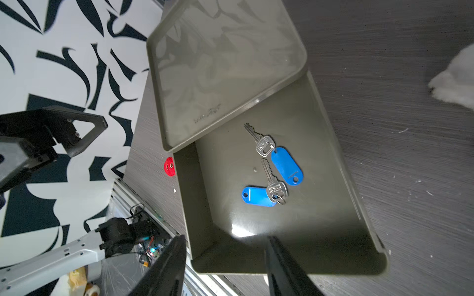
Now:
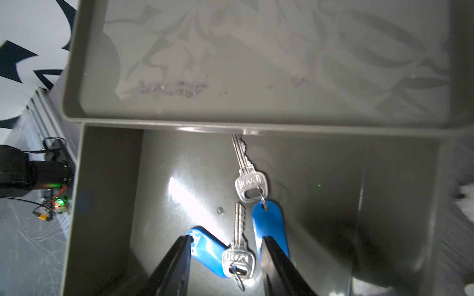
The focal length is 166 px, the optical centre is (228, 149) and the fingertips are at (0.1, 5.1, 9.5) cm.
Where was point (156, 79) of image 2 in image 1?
[199, 114]
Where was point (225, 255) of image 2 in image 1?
[267, 191]
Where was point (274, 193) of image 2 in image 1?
[277, 142]
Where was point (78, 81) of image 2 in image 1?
[165, 135]
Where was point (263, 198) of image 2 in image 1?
[273, 148]
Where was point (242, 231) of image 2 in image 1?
[270, 172]
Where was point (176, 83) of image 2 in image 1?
[208, 110]
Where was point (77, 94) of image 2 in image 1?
[166, 141]
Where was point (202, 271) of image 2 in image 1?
[260, 211]
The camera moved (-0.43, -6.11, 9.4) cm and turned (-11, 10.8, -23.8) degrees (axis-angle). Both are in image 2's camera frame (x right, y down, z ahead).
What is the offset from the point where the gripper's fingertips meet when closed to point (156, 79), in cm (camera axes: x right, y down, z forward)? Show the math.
Match in image 1: (199, 114)
Lens distortion: small, but non-square pixels can throw off triangulation
Estimated depth ~ 9.9 cm
Right of the camera ~ -4.3 cm
Down from the camera ~ -3.8 cm
From the fingertips = (right, down, depth) - fingertips = (-4.3, -3.8, 9.9) - (0.1, 5.1, 9.5) = (-4.4, -8.9, 0.4) cm
Would closing now pinch that exact spot? no
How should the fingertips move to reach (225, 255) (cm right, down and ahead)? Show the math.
Match in image 1: (267, 191)
Lens distortion: small
Corrected for the turn = (267, 191) rotated by (11, -10.8, 23.8) degrees = (222, 164)
Shift in y = 164 - 255 = -91 px
Pixels from centre = 164 - 149 = 15 px
Depth = (focal length * move down - pixels from centre * move ahead) / shift = (166 * (-6.11) - 15 * 9.4) / (-91) = (-1014.26 - 141) / (-91) = -1155.26 / (-91) = 12.7 cm
Right of the camera ~ -0.2 cm
Down from the camera ~ 7.6 cm
From the fingertips = (right, down, depth) - fingertips = (-0.2, 7.6, 12.7) - (0.1, 5.1, 9.5) = (-0.3, 2.5, 3.2) cm
Would closing now pinch that exact spot? no
